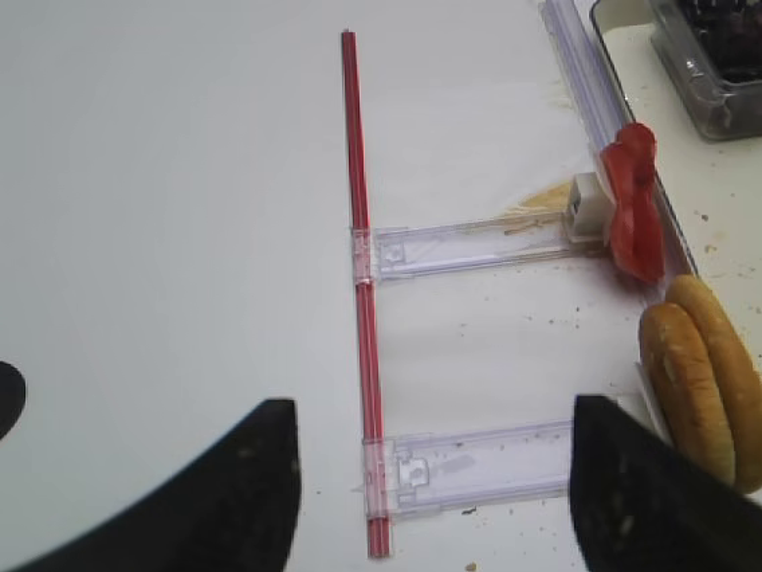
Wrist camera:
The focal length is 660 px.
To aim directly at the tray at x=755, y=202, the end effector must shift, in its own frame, down.
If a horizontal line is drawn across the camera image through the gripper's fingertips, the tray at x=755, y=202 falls above it.
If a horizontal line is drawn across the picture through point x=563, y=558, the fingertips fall above it.
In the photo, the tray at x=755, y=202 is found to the right of the gripper.
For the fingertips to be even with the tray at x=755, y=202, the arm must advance 0.30 m.
